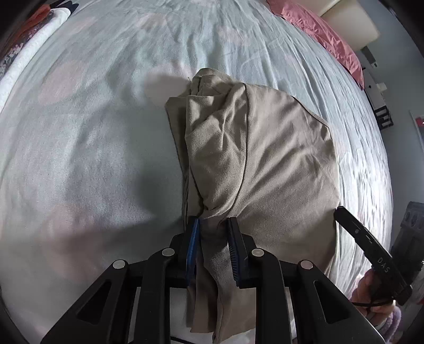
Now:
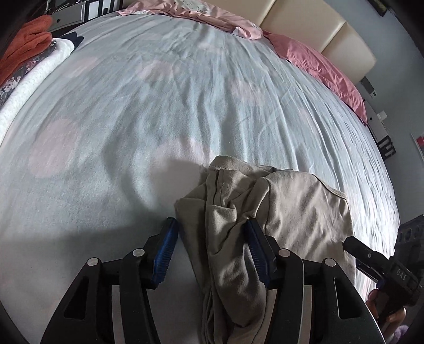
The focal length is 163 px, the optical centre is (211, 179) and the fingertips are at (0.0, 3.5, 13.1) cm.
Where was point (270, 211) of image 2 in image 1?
[248, 103]
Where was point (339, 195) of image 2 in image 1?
[320, 120]
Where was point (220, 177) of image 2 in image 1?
[202, 81]
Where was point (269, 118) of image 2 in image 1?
[253, 55]
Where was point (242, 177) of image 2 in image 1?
[221, 82]
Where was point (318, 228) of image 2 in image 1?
[296, 140]
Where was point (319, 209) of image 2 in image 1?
[297, 125]
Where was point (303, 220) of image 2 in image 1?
[281, 128]
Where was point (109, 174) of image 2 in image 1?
[112, 88]
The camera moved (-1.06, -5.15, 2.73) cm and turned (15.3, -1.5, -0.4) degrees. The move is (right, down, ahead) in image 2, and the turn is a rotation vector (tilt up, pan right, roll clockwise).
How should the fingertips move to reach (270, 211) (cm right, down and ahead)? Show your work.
Match in image 1: (248, 103)
Lens distortion: too large to triangulate
Depth by eye ≈ 11.9 cm
Right of the camera ≈ 4.5 cm
Down from the camera ≈ 2.5 cm
From the fingertips = (right, down, depth) − fingertips = (4.5, 2.5, 11.9) − (0.0, 3.5, 13.1) = (4.5, -1.0, -1.2) cm
If I closed now, would that point be between the fingertips? maybe
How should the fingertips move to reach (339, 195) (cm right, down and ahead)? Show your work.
Match in image 1: (320, 120)
Lens distortion: too large to triangulate
Depth by eye ≈ 16.7 cm
Right of the camera ≈ 16.8 cm
Down from the camera ≈ 2.2 cm
From the fingertips = (right, down, depth) − fingertips = (16.8, 2.2, 16.7) − (0.0, 3.5, 13.1) = (16.8, -1.3, 3.6) cm
If I closed now, would that point be between the fingertips? no
